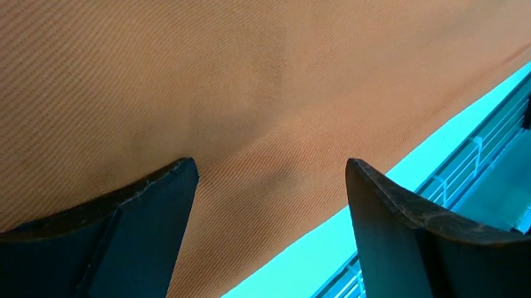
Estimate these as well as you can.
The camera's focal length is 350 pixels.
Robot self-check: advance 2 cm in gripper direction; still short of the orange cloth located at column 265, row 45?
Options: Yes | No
Yes
